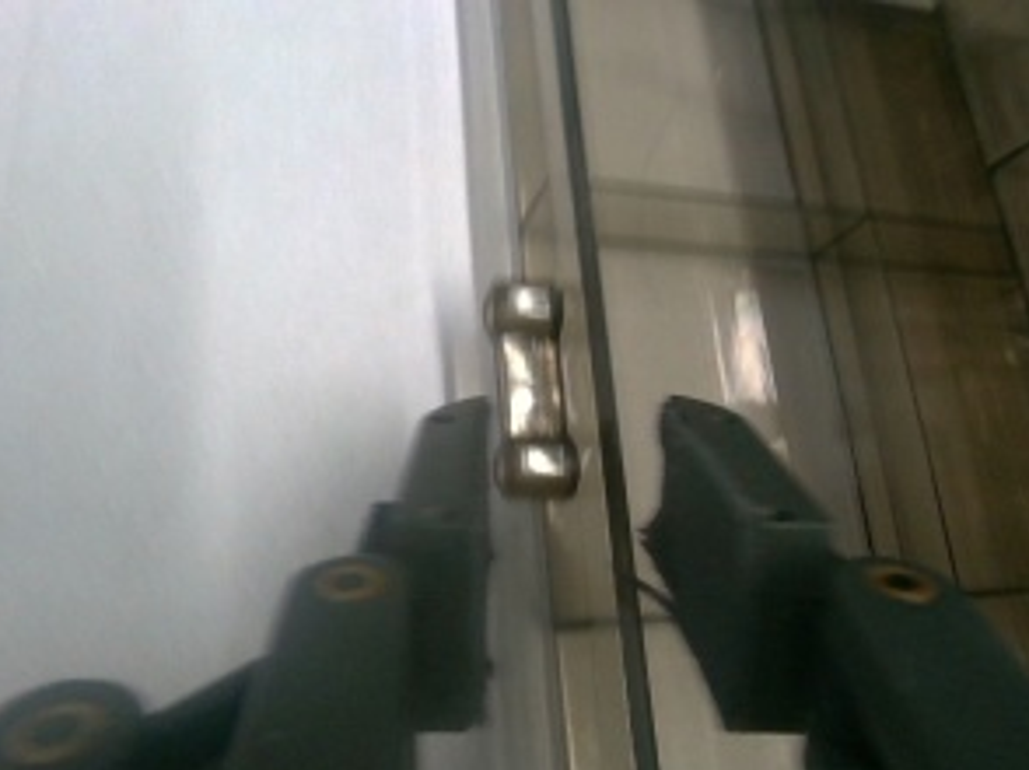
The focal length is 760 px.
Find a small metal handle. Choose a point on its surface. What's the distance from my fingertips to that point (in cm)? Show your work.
Where the fingertips would meet: at (570, 463), depth ≈ 11.2 cm
Small metal handle: at (533, 390), depth ≈ 9.8 cm
Forward = object depth - fingertip depth = 9.8 - 11.2 = -1.4 cm
Right of the fingertips ≈ -0.6 cm
Down from the fingertips ≈ -1.0 cm
Distance = sqrt(forward^2 + right^2 + down^2) = sqrt((-1.4)^2 + (-0.6)^2 + (-1.0)^2) = 1.8 cm
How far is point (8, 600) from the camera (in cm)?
10.2
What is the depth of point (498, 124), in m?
0.14
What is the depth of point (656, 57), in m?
0.17
